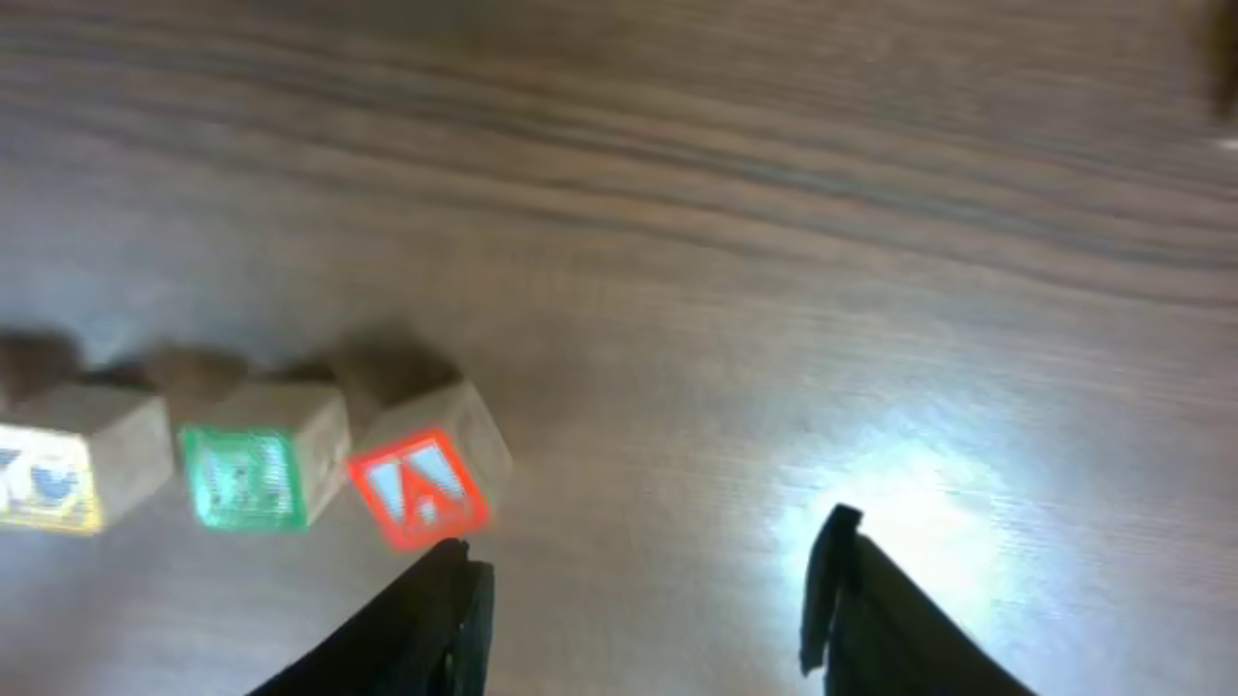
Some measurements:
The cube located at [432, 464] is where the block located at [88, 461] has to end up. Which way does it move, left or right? right
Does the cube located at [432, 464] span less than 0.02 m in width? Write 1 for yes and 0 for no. 0
